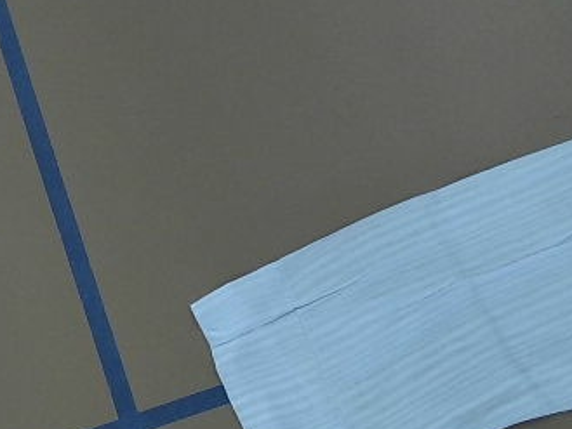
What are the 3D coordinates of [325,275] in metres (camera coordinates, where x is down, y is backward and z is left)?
(0.031, -0.405, -0.020)

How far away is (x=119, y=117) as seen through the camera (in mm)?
418

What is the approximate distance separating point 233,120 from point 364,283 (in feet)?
0.352

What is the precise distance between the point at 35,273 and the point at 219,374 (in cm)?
10.5

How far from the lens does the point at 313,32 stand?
0.436 metres

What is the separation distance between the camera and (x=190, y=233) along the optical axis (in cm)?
40.7

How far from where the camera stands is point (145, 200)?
0.409m

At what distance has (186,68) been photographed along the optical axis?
0.427m

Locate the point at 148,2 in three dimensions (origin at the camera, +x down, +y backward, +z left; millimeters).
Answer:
(-111, -434, 73)

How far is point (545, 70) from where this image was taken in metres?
0.439

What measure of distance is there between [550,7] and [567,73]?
1.46 inches

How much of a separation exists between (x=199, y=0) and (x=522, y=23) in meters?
0.170

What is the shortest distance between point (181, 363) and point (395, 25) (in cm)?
20.9

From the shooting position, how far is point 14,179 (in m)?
0.407

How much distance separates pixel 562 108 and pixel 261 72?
0.156 meters

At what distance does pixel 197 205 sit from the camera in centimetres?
41.0

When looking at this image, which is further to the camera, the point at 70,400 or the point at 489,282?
the point at 489,282

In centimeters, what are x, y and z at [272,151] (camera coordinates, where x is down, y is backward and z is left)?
(-3.2, -41.9, 0.7)

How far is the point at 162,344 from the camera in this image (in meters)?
0.393

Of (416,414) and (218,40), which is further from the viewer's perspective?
(218,40)
